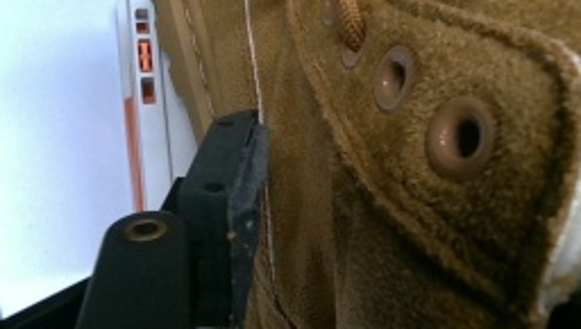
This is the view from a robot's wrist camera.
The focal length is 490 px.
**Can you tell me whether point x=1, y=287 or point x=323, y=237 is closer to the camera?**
point x=323, y=237

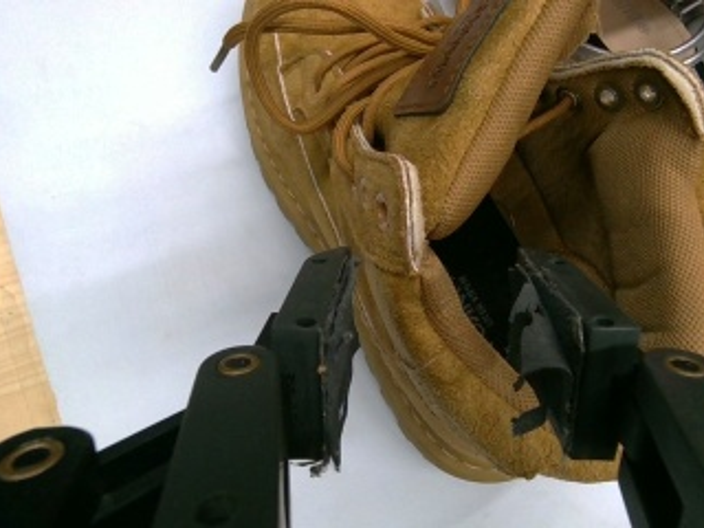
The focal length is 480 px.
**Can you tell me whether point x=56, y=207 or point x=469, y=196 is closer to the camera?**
point x=469, y=196

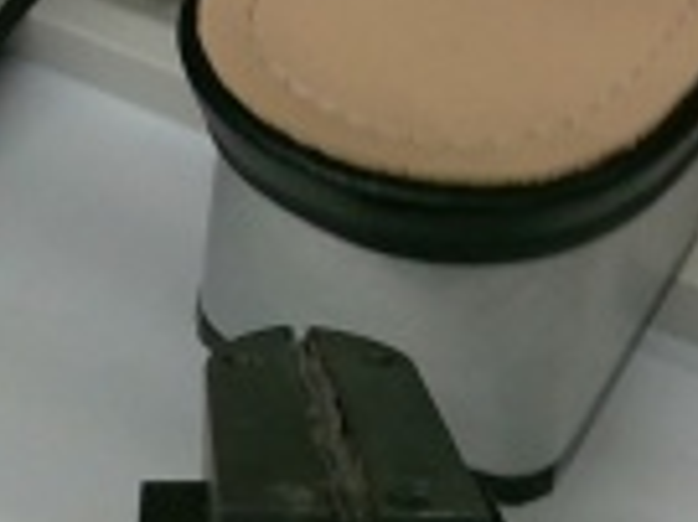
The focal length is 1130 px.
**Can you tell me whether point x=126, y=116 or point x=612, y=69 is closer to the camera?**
point x=612, y=69

